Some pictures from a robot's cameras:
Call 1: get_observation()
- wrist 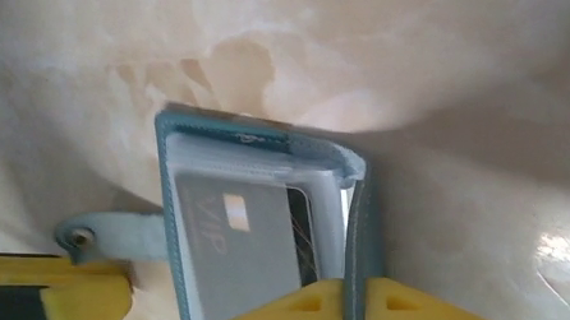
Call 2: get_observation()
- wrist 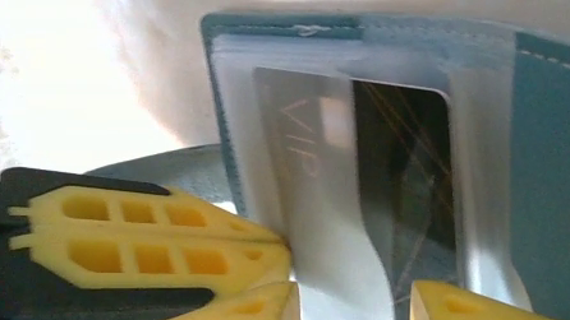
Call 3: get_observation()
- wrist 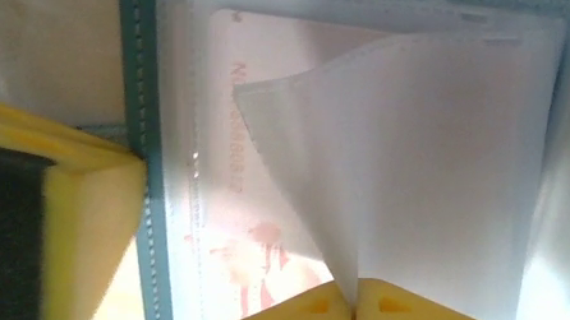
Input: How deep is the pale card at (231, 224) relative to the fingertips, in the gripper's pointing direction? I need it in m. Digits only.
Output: 0.022
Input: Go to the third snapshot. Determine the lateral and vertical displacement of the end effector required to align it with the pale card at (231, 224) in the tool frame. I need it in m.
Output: left 0.028, up 0.001
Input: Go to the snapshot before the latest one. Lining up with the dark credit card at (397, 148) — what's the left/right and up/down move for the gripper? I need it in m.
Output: right 0.008, up 0.024
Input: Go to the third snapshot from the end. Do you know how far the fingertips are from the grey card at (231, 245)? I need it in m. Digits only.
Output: 0.078
